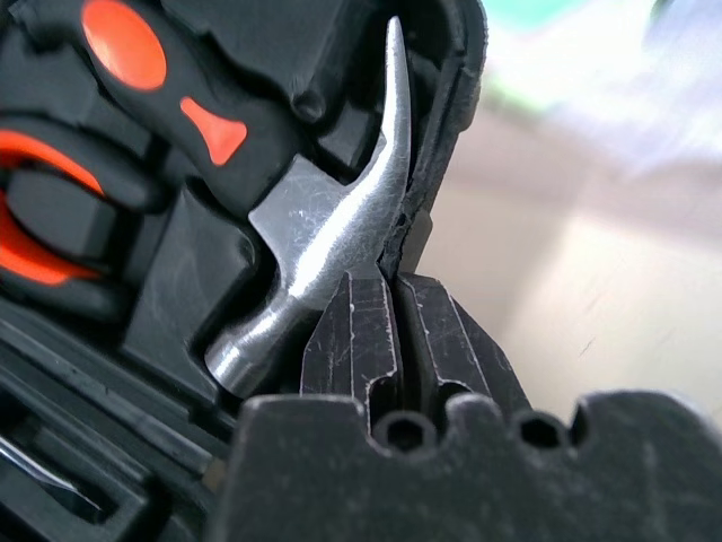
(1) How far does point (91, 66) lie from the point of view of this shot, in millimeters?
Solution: It's about 127 mm away.
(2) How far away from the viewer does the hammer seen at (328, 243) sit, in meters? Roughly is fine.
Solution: I'd estimate 0.11 m.
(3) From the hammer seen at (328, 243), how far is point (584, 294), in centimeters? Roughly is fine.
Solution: Roughly 13 cm in a straight line.
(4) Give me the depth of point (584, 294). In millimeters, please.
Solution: Roughly 184 mm.
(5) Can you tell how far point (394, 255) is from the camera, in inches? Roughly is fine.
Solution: Somewhere near 4 in.
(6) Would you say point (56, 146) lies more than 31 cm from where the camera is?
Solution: no
